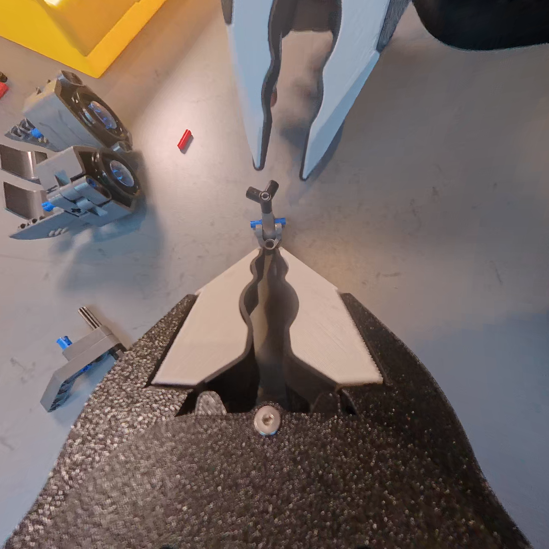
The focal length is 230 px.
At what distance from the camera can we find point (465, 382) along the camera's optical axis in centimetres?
13.5

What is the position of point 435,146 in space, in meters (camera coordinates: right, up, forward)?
(0.120, 0.096, 0.172)

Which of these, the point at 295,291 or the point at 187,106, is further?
the point at 187,106

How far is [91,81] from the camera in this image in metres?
0.19

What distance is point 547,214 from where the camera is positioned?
0.16m

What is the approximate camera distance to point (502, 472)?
0.408ft

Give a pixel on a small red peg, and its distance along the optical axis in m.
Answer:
(185, 139), 0.171 m

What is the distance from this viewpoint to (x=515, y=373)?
5.34 inches

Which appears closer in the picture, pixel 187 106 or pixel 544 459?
pixel 544 459

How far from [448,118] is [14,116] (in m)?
0.34

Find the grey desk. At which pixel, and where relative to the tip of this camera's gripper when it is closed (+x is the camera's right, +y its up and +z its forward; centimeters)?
(416, 237), offset (9.6, 1.1, 0.4)

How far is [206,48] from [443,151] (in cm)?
21.1

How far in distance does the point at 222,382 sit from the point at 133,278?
12.1cm

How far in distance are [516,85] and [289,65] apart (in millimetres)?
181

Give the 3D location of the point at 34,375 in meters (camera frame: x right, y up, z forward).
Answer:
(-0.145, -0.061, 0.139)

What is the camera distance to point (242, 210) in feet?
0.54

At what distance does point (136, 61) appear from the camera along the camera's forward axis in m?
0.19

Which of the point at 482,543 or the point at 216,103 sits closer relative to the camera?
the point at 482,543

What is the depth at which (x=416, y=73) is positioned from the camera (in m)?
0.19
